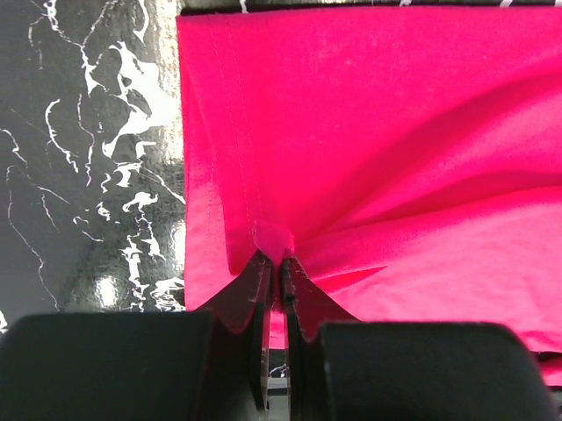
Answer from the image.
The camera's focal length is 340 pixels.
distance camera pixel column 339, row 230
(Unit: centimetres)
21.7 centimetres
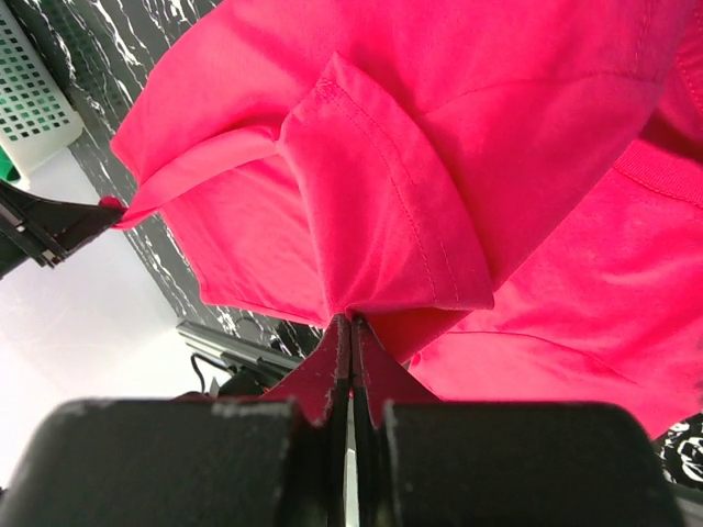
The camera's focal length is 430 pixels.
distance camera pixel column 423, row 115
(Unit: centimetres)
20.2 centimetres
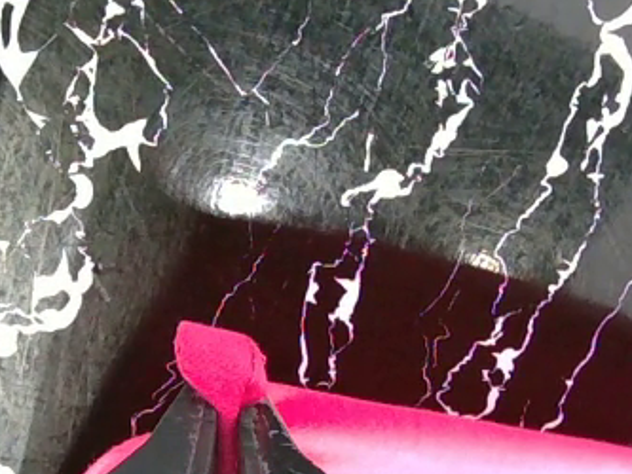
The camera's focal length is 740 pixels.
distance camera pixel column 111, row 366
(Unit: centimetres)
23.1 centimetres
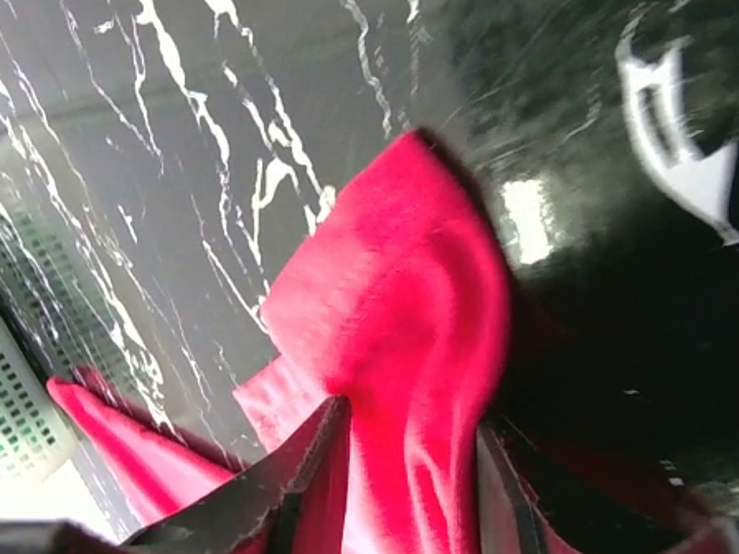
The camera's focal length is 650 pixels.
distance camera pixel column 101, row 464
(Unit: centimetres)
63.5 centimetres
